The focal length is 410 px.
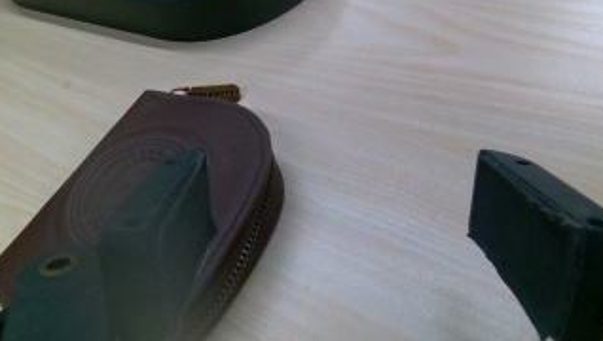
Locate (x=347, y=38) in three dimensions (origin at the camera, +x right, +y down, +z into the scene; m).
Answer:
(0.025, -0.070, 0.216)

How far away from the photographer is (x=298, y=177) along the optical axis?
0.177m

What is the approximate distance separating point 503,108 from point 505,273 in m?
0.109

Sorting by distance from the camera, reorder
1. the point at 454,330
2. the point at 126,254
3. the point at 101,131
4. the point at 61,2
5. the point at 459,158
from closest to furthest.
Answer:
the point at 126,254 < the point at 454,330 < the point at 459,158 < the point at 101,131 < the point at 61,2

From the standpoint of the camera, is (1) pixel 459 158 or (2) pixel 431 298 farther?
(1) pixel 459 158

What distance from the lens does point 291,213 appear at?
0.554 feet

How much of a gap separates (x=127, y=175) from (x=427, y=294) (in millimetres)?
120

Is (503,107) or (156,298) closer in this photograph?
(156,298)

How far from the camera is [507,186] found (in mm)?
83

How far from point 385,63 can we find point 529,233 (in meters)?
0.140

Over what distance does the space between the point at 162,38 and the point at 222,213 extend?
0.153 m

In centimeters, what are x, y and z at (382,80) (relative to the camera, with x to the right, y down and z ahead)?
(3.9, -4.3, 19.6)

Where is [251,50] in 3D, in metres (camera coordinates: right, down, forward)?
(-0.028, -0.067, 0.227)

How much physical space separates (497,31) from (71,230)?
207mm

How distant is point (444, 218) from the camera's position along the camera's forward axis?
0.507 feet

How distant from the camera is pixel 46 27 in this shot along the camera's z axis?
0.287m

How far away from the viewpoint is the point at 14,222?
19.6cm

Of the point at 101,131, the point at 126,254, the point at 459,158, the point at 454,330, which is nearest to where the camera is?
the point at 126,254

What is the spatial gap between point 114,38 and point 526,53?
238mm

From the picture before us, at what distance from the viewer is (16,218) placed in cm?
19.7

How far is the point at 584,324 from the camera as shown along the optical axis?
0.231 ft

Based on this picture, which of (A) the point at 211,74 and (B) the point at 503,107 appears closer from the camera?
(B) the point at 503,107

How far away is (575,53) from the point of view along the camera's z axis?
0.593ft
